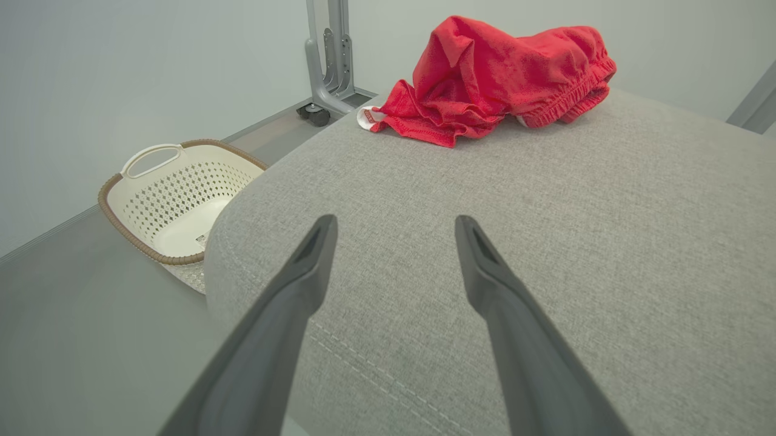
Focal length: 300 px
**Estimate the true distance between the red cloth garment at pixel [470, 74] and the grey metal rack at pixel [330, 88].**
around 83.3 centimetres

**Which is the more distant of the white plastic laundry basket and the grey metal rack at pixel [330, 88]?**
the grey metal rack

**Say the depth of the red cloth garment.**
around 23.5 centimetres

